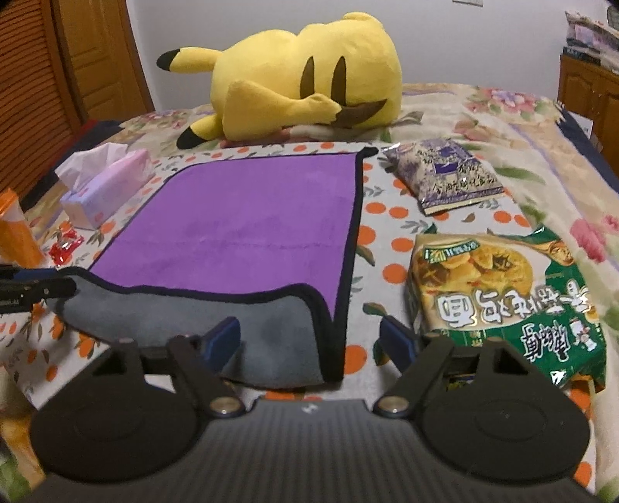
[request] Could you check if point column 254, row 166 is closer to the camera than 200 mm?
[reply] no
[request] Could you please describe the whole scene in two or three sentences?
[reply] A purple cloth with a grey underside and black edging lies partly folded on a white covering with an orange fruit pattern, over a floral bedspread. Around it are a yellow plush toy, a tissue box, a purple snack bag and a green snack packet. Wooden doors and a wooden cabinet stand in the background near a pale wall.
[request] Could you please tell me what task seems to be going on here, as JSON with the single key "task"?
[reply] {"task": "folding a cloth"}
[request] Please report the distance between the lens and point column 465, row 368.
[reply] 84 mm
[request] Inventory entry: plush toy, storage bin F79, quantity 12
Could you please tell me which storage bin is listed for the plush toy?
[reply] Bin F79
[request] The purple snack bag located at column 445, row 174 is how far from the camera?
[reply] 277 mm
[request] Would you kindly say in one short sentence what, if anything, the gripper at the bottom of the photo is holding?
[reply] The gripper at the bottom does not appear to be holding anything.
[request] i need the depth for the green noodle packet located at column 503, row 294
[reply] 144 mm
